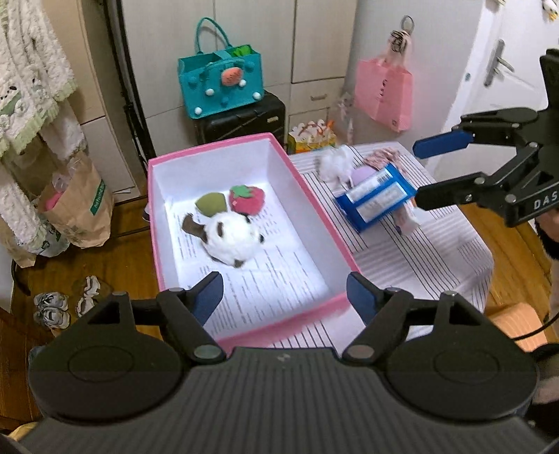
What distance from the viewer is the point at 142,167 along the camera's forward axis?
1.308 m

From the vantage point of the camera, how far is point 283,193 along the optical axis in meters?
0.423

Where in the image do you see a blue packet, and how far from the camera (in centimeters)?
(377, 196), 43.0 centimeters

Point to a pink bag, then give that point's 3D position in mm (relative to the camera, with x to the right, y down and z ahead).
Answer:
(383, 94), at (436, -520, 978)

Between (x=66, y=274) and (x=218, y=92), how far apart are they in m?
1.145

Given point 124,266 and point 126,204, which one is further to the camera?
point 126,204

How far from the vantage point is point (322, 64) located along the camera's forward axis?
3.696ft

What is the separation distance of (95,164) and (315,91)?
3.872 ft

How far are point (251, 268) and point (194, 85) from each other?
2.240 feet

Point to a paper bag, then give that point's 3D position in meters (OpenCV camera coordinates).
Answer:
(80, 210), at (-0.777, -0.020, 0.788)

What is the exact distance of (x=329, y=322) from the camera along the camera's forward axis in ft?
1.074

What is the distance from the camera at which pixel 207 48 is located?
0.828m

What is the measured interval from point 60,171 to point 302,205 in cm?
103.5

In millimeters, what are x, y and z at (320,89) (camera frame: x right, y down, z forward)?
(202, -658, 1246)

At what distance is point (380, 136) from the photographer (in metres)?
1.171

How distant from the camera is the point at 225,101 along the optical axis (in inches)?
33.93

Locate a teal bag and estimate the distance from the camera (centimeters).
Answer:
[220,87], 80.8 centimeters

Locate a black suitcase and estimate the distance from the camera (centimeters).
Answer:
(245, 121), 92.3 centimeters

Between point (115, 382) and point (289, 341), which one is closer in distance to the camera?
point (115, 382)

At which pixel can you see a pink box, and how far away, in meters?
(307, 196), 0.337 meters

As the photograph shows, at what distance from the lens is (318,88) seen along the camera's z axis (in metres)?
1.235

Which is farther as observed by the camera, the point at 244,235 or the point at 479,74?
the point at 479,74

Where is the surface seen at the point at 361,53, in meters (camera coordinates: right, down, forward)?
(0.399, -0.812, 1.082)
